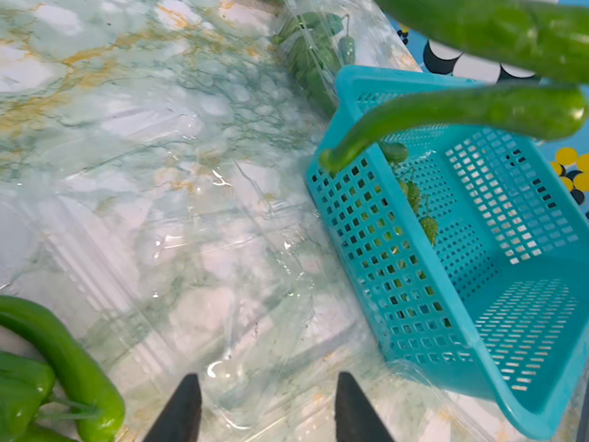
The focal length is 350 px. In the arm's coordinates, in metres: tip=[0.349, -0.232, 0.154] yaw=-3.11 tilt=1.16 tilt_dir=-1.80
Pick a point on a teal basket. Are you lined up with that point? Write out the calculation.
Teal basket: at (484, 306)
Going straight down, the gripper lands at: (129, 427)
Offset right in the image ~ 0.369 m
Offset up in the image ~ 0.121 m
Image right, in the arm's axes = (cos(yaw), sin(yaw)) = (cos(-3.11), sin(-3.11)) = (-1.000, -0.032)
Image up, in the arm's axes = (-sin(yaw), cos(yaw)) = (0.032, -1.000)
Move = offset right * image right + offset up * image up = 0.369 * (-1.000, -0.032) + 0.121 * (0.032, -1.000) = (-0.365, -0.133) m
Target = tip + move = (0.349, -0.232) + (-0.365, -0.133) = (-0.016, -0.365) m
Length of the move = sqrt((-0.365)**2 + (-0.133)**2) = 0.388 m
Lined up (within 0.02 m)? 0.388 >= 0.02, so no
